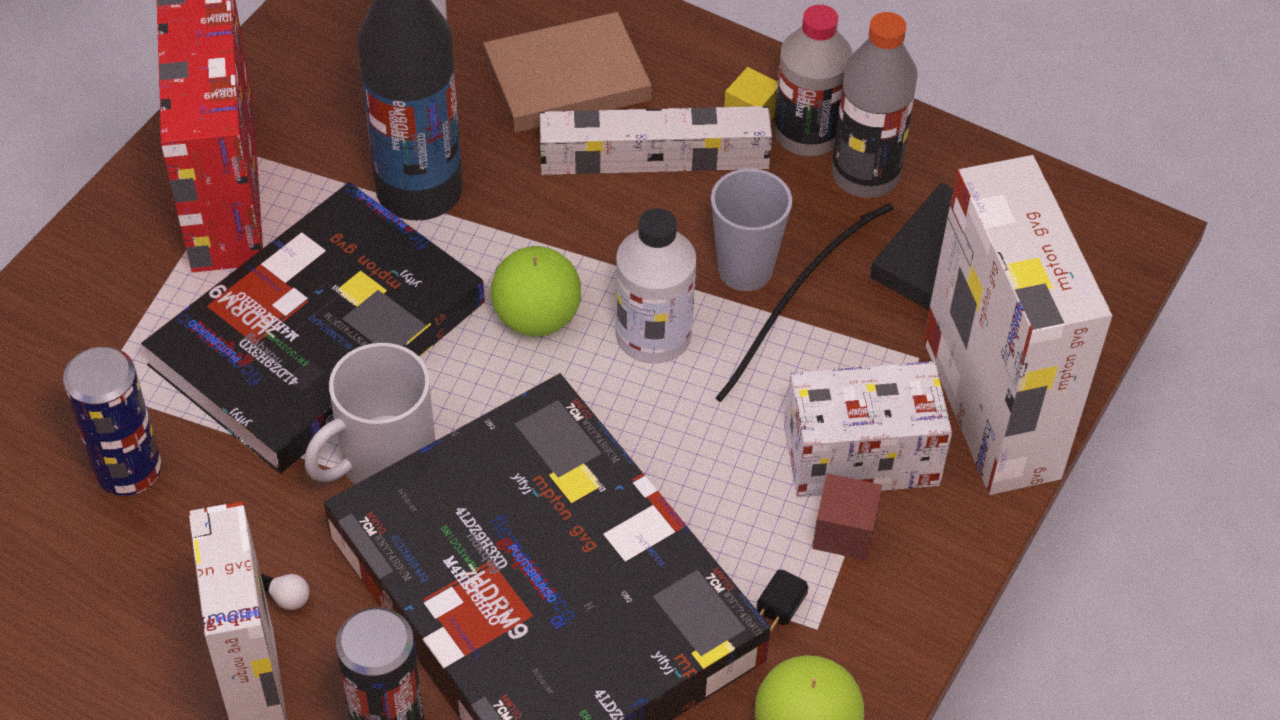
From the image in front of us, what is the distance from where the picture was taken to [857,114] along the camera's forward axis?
6.092 ft

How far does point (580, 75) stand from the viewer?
1985 millimetres

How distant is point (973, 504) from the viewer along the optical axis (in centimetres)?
174.5

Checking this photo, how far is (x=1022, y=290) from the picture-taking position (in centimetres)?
159.8

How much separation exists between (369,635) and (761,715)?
0.288 meters

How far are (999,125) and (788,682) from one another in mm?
1414

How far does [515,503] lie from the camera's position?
5.496 feet

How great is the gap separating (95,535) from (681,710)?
478mm

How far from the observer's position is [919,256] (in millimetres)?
1866

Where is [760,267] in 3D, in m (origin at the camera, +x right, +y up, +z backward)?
(0.101, 0.077, -1.841)

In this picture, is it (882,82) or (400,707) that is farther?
(882,82)

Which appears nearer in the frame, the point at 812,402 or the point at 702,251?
the point at 812,402

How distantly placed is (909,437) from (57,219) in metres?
0.762

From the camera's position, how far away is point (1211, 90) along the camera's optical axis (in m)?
2.874

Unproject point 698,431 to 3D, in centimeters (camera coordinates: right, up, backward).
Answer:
(4.7, -5.8, -178.2)

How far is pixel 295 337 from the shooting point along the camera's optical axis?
5.884ft

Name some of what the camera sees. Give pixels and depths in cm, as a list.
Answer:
- mug (374, 396): 175.7 cm
- can (113, 420): 165.1 cm
